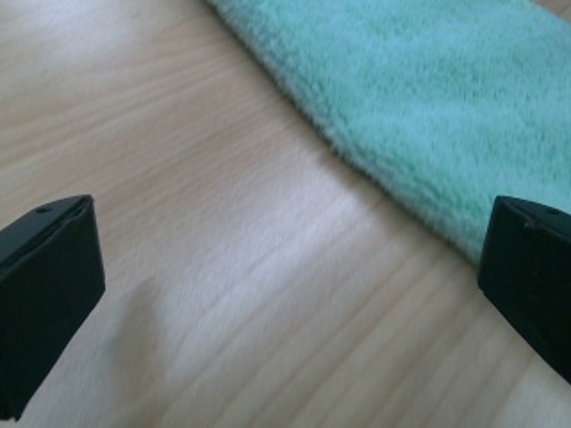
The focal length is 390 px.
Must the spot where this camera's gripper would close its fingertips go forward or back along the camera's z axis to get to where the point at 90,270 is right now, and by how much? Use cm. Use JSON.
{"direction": "back", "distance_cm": 2.9}

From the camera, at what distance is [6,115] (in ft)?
0.452

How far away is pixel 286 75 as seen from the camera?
0.152m

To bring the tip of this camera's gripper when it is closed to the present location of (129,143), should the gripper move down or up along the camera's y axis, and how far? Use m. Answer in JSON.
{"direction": "up", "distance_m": 0.021}

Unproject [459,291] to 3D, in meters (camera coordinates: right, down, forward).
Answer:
(0.055, 0.025, 0.125)

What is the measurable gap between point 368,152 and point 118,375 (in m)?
0.106

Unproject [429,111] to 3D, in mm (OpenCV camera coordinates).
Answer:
(54, -39, 148)

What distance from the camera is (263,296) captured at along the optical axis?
118 millimetres

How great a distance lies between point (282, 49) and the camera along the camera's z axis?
0.154 m

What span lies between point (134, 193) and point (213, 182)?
27 mm

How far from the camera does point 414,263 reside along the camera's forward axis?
12.8 centimetres

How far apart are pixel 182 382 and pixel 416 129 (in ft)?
0.380

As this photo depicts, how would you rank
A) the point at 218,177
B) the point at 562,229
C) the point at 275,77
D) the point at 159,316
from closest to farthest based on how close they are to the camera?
the point at 562,229 → the point at 159,316 → the point at 218,177 → the point at 275,77

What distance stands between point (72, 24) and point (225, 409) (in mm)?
166

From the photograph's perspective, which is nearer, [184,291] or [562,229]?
[562,229]

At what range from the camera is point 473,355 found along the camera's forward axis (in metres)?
0.116

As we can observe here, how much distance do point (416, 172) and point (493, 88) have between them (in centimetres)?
5.4

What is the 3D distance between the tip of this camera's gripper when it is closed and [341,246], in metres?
0.031

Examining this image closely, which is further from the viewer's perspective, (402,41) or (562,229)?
(402,41)

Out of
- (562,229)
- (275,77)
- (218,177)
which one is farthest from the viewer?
(275,77)

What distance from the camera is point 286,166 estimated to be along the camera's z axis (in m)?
0.140

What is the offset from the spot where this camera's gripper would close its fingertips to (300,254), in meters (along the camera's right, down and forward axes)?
(0.006, 0.017, 0.017)

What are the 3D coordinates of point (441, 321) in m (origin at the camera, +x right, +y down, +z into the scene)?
(0.047, 0.033, 0.120)

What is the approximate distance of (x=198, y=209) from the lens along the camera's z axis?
0.129m

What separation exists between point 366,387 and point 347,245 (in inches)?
1.69

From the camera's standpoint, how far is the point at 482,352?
11.7 cm

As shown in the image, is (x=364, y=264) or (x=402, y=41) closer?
(x=364, y=264)
